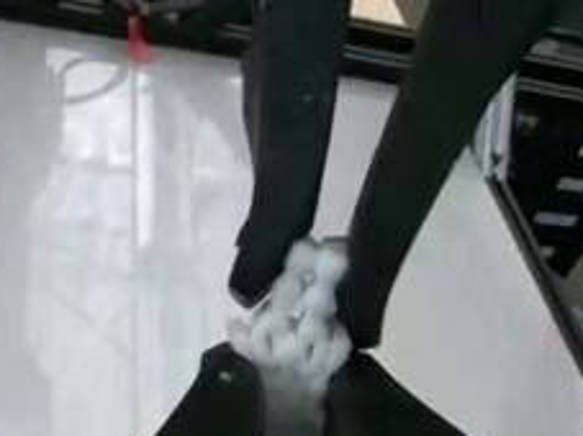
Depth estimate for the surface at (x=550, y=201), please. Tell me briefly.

Looks like 81.4cm.

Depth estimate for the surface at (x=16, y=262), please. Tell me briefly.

Looks like 43.6cm.

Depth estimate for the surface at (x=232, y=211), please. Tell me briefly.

Looks like 52.3cm.

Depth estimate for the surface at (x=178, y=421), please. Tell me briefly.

Looks like 8.1cm.

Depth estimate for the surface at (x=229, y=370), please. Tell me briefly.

Looks like 9.5cm.

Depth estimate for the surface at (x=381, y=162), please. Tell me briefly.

Looks like 10.1cm.

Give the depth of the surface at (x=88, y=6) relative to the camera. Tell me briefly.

I'd say 62.6cm.

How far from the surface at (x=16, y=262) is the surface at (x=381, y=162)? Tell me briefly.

Approximately 37.2cm.

